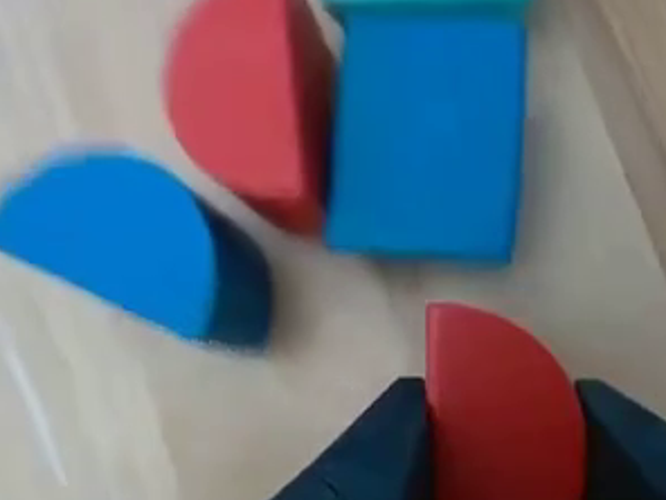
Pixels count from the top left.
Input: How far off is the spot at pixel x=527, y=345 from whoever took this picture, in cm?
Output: 9.4
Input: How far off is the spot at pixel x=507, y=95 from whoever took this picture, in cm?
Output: 11.3
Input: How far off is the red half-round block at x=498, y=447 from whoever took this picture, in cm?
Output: 9.0
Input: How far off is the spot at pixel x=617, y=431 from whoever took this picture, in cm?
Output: 8.1
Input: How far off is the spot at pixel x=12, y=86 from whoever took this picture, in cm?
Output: 15.5
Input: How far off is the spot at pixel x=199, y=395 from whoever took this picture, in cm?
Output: 13.4
